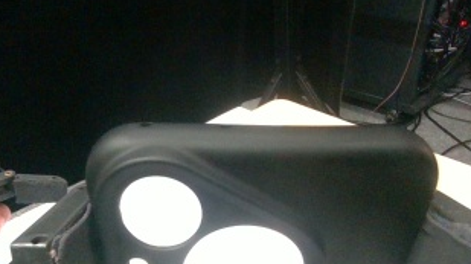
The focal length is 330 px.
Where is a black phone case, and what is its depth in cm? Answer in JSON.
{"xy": [259, 247], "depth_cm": 7.6}
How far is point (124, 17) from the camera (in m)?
1.060
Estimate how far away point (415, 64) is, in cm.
130.6
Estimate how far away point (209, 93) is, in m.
1.445
